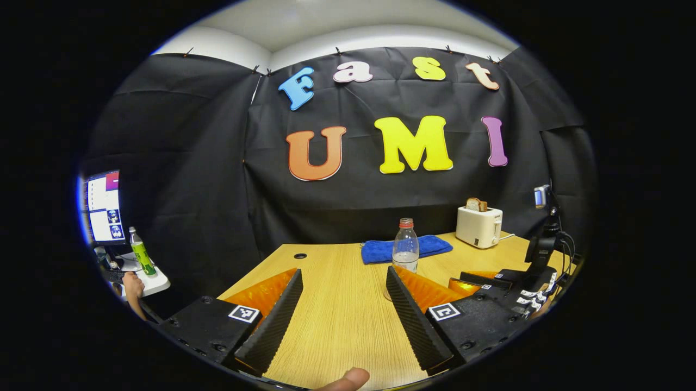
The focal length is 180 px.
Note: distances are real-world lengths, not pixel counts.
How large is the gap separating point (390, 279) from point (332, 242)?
644mm

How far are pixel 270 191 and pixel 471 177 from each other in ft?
3.080

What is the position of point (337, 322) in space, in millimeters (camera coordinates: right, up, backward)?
(-18, -272, -248)

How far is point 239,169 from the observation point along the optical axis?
0.707 m

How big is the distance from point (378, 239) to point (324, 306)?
0.457 meters

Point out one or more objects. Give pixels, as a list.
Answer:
- monitor (103, 206)
- green bottle (142, 254)

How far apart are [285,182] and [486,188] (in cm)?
94.8

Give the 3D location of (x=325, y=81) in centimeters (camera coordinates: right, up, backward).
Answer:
(-11.9, 72.0, -73.7)

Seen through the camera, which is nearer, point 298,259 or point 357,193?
point 298,259

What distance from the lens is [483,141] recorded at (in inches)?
23.52

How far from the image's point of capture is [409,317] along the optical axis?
7.6 cm

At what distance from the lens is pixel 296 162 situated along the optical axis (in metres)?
0.747

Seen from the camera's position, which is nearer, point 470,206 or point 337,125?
point 470,206

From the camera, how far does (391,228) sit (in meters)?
0.704

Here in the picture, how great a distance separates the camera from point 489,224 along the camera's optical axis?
446 millimetres

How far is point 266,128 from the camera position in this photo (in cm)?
75.8

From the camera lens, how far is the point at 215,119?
56.5cm

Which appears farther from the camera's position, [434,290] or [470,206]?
[470,206]
